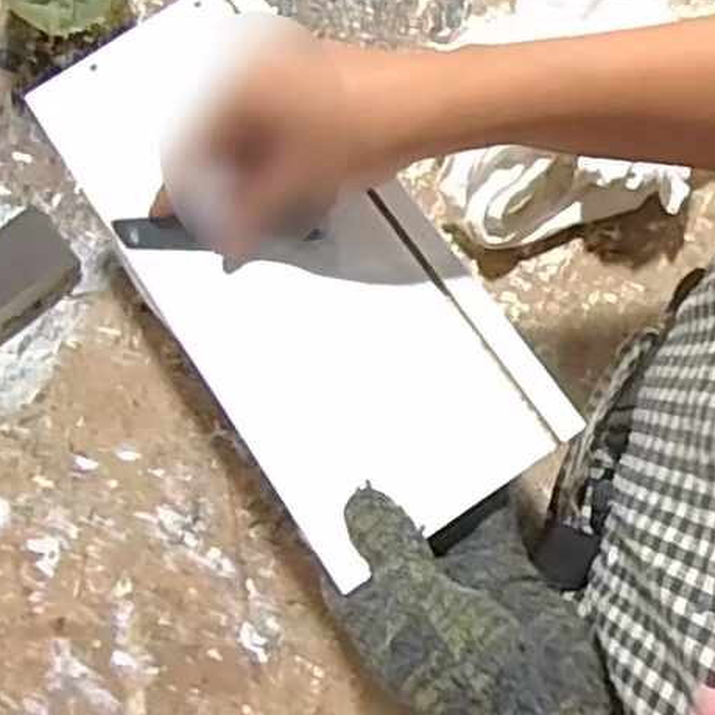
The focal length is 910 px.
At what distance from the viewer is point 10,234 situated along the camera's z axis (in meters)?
0.53

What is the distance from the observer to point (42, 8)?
21.32 inches

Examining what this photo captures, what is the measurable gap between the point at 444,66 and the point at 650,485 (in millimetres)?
178

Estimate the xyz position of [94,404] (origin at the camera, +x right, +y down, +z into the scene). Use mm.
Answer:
(-155, 27, 536)

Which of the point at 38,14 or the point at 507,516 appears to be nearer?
the point at 507,516

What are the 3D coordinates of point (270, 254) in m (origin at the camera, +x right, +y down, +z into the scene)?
(-0.041, -0.048, 0.425)

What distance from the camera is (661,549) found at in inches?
12.03

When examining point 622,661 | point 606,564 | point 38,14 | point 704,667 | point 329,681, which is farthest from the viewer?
point 38,14

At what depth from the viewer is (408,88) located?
35.6cm

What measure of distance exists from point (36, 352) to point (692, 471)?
386mm

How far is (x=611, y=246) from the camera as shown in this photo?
533 mm

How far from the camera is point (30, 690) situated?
1.647 feet

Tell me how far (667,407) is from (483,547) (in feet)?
0.36

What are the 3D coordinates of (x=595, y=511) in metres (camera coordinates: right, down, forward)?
(0.114, 0.073, 0.438)

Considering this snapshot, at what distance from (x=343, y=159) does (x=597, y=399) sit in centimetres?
19.1

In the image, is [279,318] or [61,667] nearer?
[279,318]

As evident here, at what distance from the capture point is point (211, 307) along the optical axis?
426 millimetres

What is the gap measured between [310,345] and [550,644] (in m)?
0.17

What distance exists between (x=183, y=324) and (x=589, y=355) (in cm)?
23.8

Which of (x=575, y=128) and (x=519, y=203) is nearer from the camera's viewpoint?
(x=575, y=128)

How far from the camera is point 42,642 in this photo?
0.51m

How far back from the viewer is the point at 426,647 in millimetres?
345

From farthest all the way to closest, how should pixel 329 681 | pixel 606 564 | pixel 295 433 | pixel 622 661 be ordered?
pixel 329 681 > pixel 295 433 > pixel 606 564 > pixel 622 661
